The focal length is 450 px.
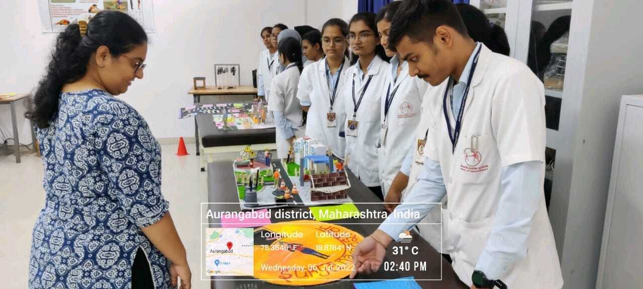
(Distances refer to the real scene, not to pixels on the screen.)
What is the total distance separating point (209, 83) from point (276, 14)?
1.32m

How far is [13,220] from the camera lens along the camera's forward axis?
3465 mm

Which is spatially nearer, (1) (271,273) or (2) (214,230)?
(1) (271,273)

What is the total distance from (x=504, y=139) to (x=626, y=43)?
0.83 meters

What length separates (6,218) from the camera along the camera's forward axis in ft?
11.5

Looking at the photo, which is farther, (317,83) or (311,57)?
(311,57)

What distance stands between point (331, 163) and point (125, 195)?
87 cm

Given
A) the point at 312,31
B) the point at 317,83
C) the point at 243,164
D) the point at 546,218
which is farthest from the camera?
the point at 312,31

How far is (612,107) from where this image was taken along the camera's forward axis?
150 cm

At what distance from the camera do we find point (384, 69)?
7.52 ft

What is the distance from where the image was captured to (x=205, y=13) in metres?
5.93

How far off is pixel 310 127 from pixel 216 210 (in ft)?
3.99

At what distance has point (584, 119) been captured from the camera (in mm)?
1487

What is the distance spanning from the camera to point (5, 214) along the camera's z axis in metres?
3.58

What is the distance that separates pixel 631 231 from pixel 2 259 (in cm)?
336

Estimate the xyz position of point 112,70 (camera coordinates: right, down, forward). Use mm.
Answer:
(-556, -196, 1188)

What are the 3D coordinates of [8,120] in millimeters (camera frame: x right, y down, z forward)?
(-3933, -306, 5609)

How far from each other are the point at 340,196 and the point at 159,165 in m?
0.77

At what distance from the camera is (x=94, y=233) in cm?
115

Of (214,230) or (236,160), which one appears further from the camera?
(236,160)

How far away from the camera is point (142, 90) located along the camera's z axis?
5.91 m

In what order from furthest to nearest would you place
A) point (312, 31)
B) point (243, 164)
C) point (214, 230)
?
1. point (312, 31)
2. point (243, 164)
3. point (214, 230)

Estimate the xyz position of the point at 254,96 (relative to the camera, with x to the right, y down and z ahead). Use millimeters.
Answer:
(-890, -648, 5961)
